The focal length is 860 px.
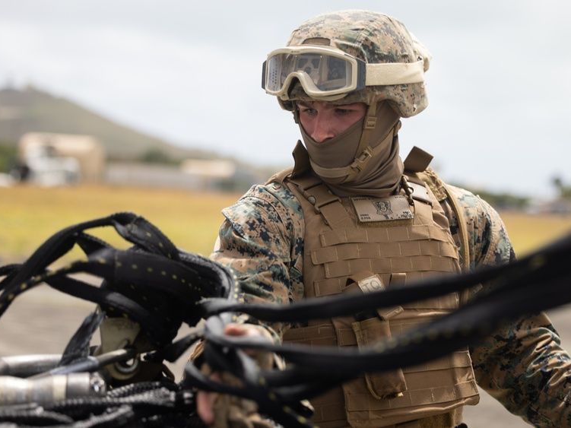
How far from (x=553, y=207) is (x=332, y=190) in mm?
60177

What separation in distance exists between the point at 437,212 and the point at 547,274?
1.89 m

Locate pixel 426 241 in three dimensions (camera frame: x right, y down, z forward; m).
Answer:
(0.56, 0.11, 3.38)

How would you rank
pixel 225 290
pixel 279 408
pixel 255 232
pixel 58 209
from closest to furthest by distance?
pixel 279 408 → pixel 225 290 → pixel 255 232 → pixel 58 209

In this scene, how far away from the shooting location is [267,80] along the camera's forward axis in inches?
140

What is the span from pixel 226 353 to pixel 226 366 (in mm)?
60

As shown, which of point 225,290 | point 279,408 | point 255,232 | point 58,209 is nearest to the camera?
point 279,408

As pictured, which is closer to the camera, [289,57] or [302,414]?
[302,414]

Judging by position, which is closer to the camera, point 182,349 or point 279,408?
point 279,408

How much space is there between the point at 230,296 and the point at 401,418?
1133mm

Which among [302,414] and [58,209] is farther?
[58,209]

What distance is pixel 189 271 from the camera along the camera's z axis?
7.93 ft

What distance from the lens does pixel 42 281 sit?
2297mm

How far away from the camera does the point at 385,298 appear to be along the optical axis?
1.79 m

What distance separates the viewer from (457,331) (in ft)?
5.39

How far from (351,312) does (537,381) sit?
182cm

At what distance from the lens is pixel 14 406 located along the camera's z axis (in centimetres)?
204

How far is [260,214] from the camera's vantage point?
10.4ft

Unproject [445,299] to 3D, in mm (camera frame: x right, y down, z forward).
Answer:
(619, 333, 3315)

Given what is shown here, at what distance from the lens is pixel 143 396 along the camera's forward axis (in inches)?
84.9

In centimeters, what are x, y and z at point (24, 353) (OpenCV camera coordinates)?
(-340, 181, 1130)

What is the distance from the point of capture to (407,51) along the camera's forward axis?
3.61 meters

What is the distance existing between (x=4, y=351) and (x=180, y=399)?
9.85 meters
